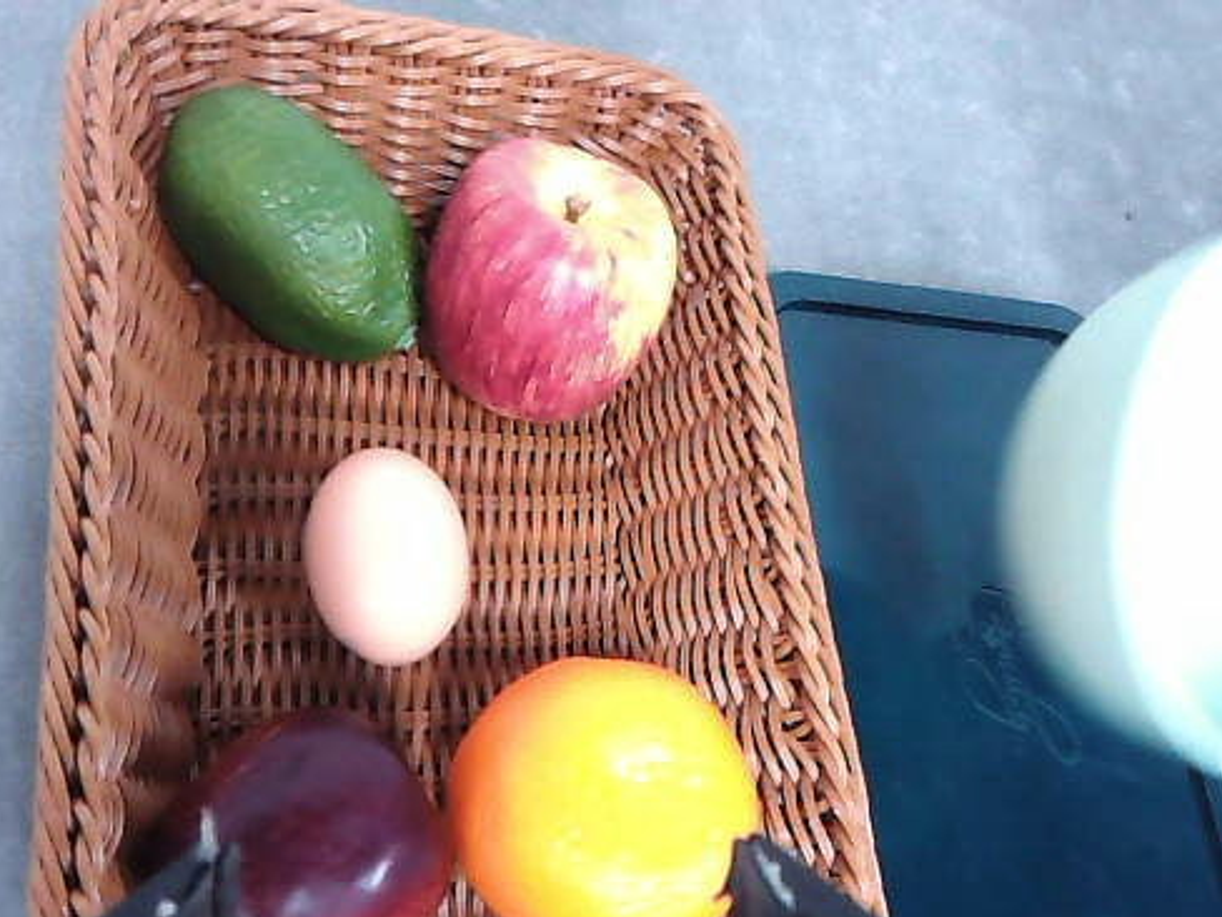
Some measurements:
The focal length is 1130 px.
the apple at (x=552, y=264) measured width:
2.6 inches
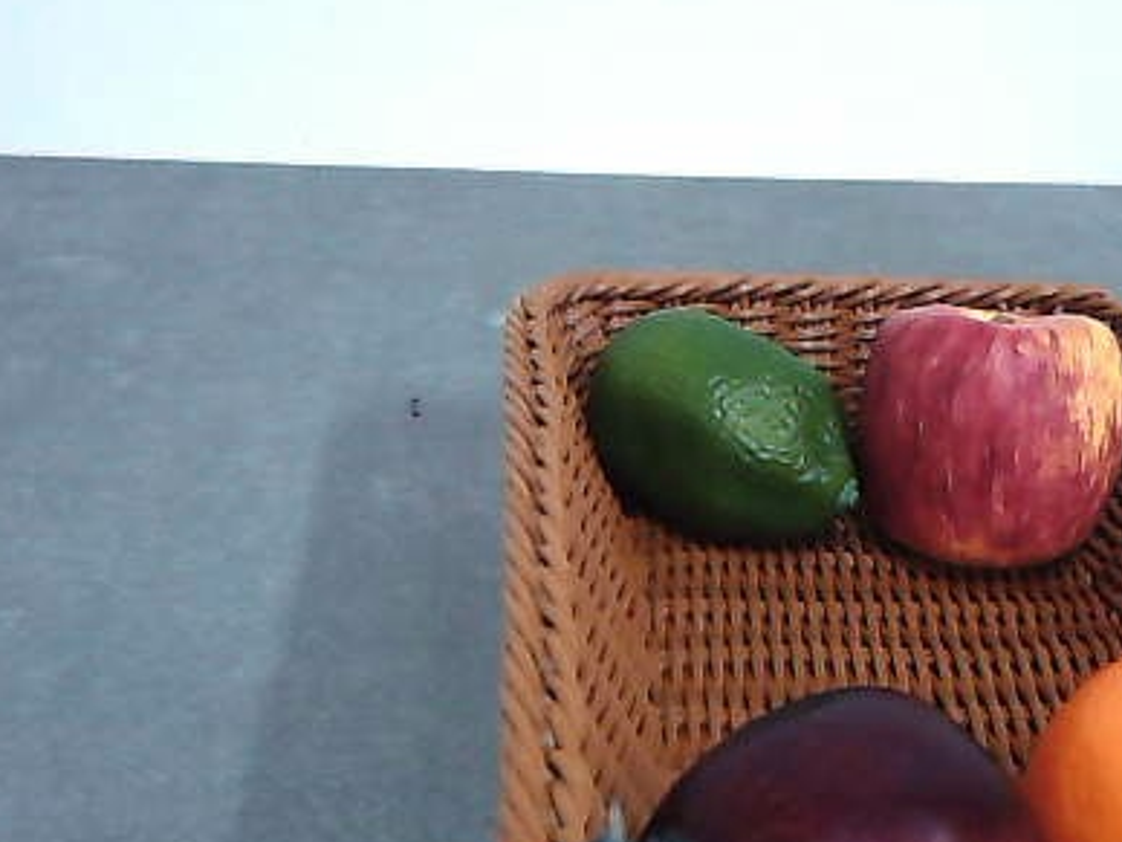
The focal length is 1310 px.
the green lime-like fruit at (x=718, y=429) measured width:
2.3 inches
